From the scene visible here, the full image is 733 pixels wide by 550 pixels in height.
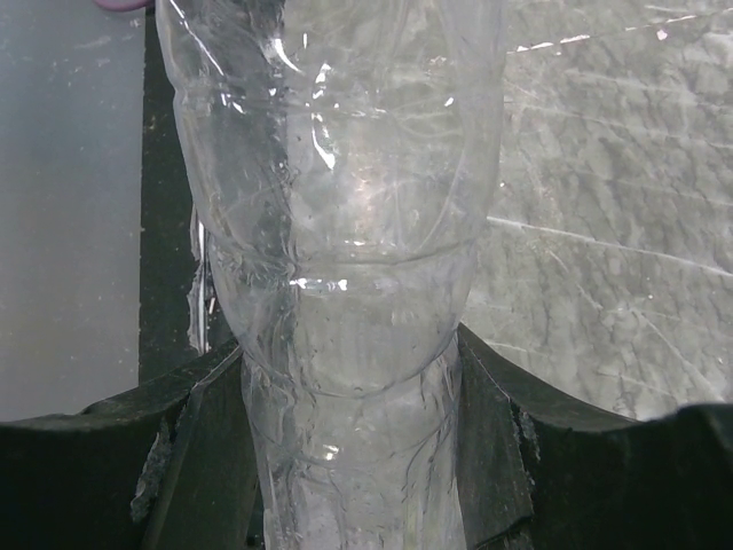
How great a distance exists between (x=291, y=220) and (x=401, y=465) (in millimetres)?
76

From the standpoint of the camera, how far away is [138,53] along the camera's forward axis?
1.207 feet

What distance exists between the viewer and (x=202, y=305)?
1.037 ft

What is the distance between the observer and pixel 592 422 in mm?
67

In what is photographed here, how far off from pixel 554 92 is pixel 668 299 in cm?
14.6

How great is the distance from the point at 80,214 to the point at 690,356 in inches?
17.07

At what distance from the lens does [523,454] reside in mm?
62

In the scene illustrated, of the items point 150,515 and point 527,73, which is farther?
point 527,73

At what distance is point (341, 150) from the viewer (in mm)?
114

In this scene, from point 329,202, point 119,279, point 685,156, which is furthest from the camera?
point 119,279

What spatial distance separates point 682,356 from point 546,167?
134 mm

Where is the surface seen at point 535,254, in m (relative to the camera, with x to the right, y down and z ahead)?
(0.098, -0.011, 0.276)

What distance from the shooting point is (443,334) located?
0.128 meters

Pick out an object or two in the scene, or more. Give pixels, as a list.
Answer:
- clear bottle [344,172]

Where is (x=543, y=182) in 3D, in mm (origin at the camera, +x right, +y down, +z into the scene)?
(106, -57, 281)

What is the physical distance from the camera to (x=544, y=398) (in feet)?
0.268

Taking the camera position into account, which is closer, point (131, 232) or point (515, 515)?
point (515, 515)

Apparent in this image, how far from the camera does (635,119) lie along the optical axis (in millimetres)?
275
